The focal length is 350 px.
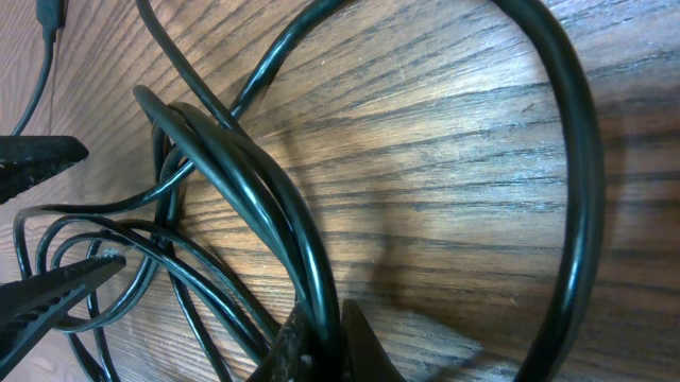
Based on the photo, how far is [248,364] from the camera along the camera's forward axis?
0.498 ft

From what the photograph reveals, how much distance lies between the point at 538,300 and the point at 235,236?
0.356 feet

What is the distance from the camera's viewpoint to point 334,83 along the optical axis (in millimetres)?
102

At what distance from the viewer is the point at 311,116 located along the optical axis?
10.8 cm

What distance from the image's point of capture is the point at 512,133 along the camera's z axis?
0.076 meters

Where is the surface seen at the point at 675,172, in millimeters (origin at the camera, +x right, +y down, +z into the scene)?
(61, -3, 62)

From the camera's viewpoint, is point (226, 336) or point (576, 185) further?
point (226, 336)

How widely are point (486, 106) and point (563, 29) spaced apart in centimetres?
2.0

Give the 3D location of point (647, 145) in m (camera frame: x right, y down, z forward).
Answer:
(0.058, -0.008, 0.063)

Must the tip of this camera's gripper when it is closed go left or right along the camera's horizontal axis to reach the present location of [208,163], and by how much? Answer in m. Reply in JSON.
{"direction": "left", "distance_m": 0.029}

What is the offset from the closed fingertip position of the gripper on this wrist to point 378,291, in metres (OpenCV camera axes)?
(0.013, -0.004, 0.010)

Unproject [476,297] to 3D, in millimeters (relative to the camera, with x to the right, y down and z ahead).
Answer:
(35, 27, 87)

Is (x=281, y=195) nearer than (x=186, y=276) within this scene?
Yes

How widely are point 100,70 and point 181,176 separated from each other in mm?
107

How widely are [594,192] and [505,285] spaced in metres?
0.029

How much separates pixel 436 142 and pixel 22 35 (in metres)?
0.328

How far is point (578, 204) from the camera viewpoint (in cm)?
6.8

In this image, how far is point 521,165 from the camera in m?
0.076

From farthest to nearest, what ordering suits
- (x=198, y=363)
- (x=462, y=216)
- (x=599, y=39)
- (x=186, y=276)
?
1. (x=198, y=363)
2. (x=186, y=276)
3. (x=462, y=216)
4. (x=599, y=39)

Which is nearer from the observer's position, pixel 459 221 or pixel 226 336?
pixel 459 221

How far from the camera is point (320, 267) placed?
0.072 m

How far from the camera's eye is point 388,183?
9.6 cm

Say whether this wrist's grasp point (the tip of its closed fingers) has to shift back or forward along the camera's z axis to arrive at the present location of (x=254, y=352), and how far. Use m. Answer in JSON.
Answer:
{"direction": "forward", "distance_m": 0.041}

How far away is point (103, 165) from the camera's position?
0.686 feet

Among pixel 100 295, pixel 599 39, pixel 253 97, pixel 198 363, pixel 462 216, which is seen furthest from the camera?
pixel 100 295

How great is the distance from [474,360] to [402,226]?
0.039 metres

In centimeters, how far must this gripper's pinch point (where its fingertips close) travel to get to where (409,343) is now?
2.5
